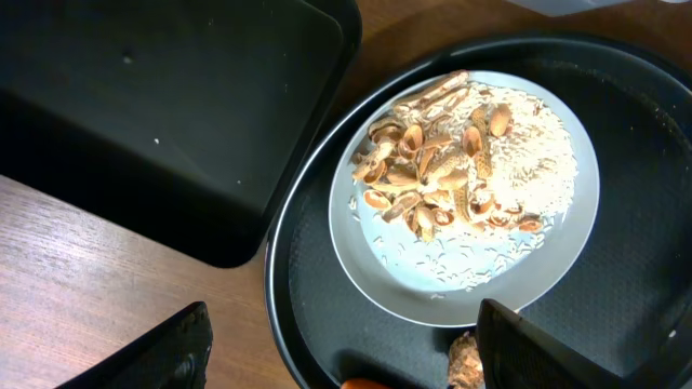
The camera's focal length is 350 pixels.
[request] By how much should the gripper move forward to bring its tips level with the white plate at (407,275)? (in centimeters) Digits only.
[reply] 15.4
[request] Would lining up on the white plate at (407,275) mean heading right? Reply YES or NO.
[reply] YES
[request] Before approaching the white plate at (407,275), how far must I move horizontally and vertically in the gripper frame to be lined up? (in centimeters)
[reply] right 4.8, then down 10.9
